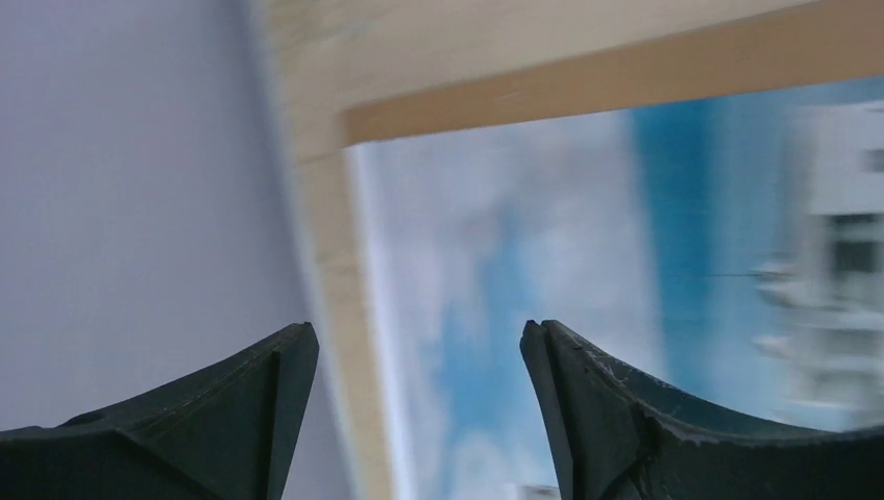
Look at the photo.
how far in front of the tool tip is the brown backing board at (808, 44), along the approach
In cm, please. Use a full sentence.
Measured along the approach axis, the fingertips are short of the brown backing board at (808, 44) by 10.6cm.
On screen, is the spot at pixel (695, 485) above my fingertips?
No.
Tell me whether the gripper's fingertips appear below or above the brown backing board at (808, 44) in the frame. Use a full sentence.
In the frame, the gripper's fingertips are below the brown backing board at (808, 44).
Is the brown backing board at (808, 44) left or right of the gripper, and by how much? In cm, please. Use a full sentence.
Measured sideways from the fingers, the position of the brown backing board at (808, 44) is 15.7cm to the right.
